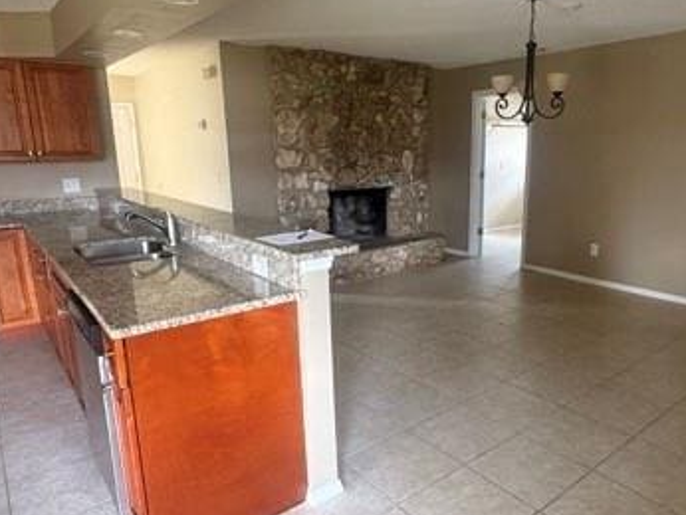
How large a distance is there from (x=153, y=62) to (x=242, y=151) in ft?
6.20

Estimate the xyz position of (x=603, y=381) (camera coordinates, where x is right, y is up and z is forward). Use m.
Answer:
(1.57, -0.74, 2.80)

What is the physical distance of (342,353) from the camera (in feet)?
11.2

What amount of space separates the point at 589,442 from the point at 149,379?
76.0 inches

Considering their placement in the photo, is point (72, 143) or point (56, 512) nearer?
point (56, 512)

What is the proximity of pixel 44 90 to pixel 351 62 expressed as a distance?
2.79m

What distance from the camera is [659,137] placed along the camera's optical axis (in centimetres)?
402

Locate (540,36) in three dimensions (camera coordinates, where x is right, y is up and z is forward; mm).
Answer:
(1726, 1897, 4134)

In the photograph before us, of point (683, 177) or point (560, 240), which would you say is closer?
point (683, 177)

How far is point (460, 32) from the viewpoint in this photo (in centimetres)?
407

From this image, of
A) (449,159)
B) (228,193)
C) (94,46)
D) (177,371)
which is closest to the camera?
(177,371)

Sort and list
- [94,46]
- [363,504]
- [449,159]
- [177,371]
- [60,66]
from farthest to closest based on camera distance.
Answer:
[449,159] > [60,66] > [94,46] > [363,504] > [177,371]

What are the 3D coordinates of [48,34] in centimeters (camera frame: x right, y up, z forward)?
(-202, 157, 385)

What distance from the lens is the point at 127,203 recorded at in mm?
3786

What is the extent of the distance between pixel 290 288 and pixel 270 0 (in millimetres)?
2246

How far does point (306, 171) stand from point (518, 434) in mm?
3621

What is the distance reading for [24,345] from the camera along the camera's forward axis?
3.80m

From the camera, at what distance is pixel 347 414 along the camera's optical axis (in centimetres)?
267

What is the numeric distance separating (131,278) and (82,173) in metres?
2.61

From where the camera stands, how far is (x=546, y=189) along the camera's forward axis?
5.01 meters

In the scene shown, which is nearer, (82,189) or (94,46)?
(94,46)

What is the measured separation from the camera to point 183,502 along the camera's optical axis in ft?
5.78

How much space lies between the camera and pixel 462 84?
5.79 metres
